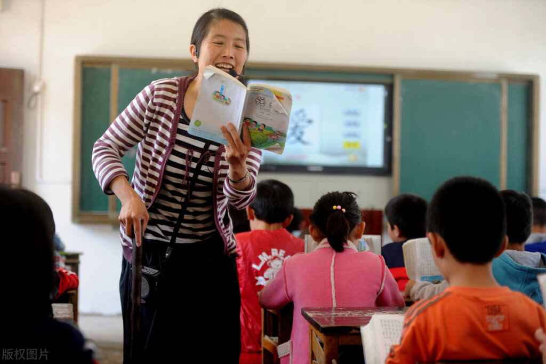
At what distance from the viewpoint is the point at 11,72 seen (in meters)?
4.21

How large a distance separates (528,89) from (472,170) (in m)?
0.89

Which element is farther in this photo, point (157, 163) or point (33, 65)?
point (33, 65)

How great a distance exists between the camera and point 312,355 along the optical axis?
1487 mm

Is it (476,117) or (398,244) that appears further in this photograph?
(476,117)

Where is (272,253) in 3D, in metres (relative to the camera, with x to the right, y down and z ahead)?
(0.00, 0.31, 2.20)

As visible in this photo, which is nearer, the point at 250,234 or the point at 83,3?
the point at 250,234

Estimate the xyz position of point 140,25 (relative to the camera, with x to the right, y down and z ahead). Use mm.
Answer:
(-1138, -1344, 4367)

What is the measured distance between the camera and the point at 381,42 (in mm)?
4516

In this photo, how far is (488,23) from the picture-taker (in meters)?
4.64

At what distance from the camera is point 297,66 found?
429cm

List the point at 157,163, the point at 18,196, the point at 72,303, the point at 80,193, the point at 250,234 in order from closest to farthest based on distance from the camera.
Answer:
the point at 18,196, the point at 157,163, the point at 72,303, the point at 250,234, the point at 80,193

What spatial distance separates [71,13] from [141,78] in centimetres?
85

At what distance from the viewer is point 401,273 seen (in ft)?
6.82

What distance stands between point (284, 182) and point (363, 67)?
1187 millimetres

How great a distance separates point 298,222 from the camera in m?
3.03

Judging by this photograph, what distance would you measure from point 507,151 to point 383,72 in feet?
4.34

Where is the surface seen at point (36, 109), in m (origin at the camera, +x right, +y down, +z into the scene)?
(-2.01, -0.62, 4.32)

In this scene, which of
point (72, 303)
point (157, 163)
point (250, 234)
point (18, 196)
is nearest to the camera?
point (18, 196)

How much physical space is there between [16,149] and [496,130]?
162 inches

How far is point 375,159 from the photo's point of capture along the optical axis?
441 centimetres

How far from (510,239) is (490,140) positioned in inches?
121

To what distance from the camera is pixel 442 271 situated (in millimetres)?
1043
